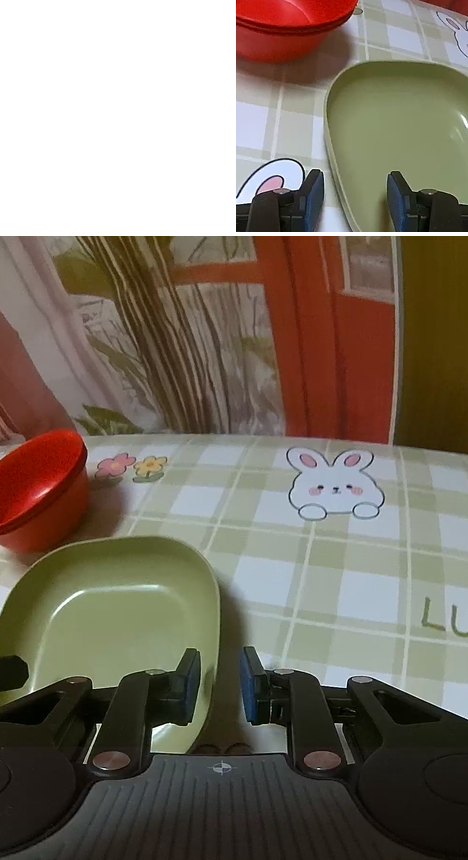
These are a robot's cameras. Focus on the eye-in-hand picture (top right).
Question: Distance between the green plate at (414,137) and the point at (336,7) please
A) 2.3cm
B) 5.1cm
C) 11.0cm
D) 1.1cm
Answer: C

Question: depth of the green plate at (414,137)
A) 7.0cm
B) 21.8cm
C) 12.4cm
Answer: B

Question: Taking depth into account, what's the distance between the point at (401,116) and the point at (248,59)?
A) 11.5cm
B) 6.1cm
Answer: A

Question: distance from camera to the point at (285,149)?
A) 19.1cm
B) 34.7cm
C) 63.2cm
D) 10.5cm
Answer: A

Question: in the picture how much farther away the point at (336,7) is than the point at (323,165)
(in cm)
Answer: 3.2cm

Question: Tell me the distance from the camera to the point at (401,116).
A) 48.2cm
B) 10.4cm
C) 22.4cm
Answer: C

Question: In three-dimensional space, how far apart are the point at (285,149) and the point at (257,78)?
A) 3.4cm
B) 5.8cm
Answer: B

